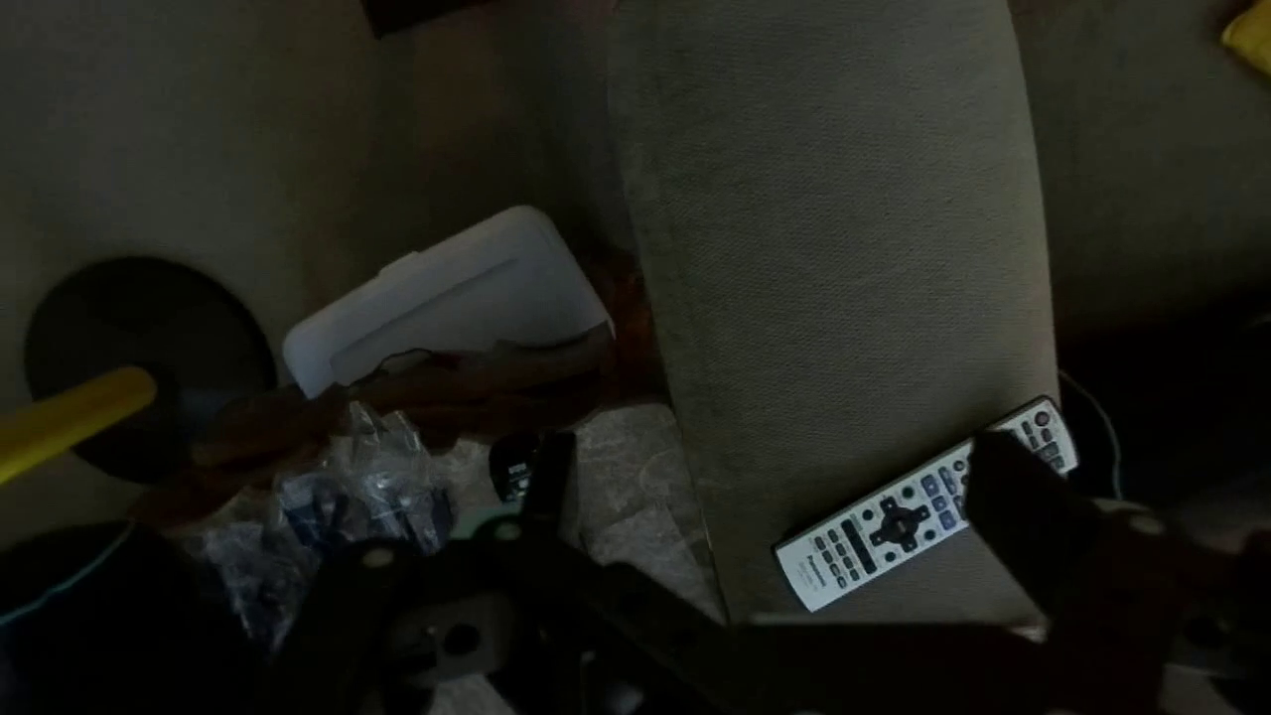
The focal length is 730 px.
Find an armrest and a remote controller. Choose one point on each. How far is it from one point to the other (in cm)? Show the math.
Armrest: pixel (844, 248), depth ≈ 42.5 cm
Remote controller: pixel (884, 526), depth ≈ 46.0 cm
Gap in the image plane ≈ 17.4 cm
Depth gap = 46.0 - 42.5 = 3.5 cm
Total distance = sqrt(gap in the image plane^2 + depth gap^2) = sqrt(17.4^2 + 3.5^2) = 17.7 cm
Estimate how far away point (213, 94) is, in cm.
101.3
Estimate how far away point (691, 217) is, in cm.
44.0
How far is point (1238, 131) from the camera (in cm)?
68.5
